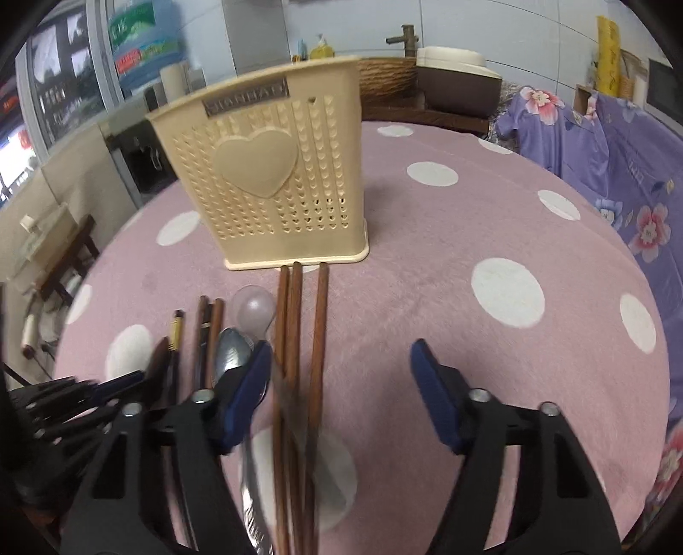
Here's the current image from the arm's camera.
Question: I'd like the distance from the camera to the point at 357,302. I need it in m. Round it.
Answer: Somewhere near 0.19 m.

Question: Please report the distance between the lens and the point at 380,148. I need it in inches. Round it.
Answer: 15 in, roughly.

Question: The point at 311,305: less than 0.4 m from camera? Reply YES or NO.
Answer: YES

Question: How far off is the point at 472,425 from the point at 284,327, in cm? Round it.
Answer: It's about 14 cm.

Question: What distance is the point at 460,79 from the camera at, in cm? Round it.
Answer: About 45 cm.

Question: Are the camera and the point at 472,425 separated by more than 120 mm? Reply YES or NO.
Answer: NO

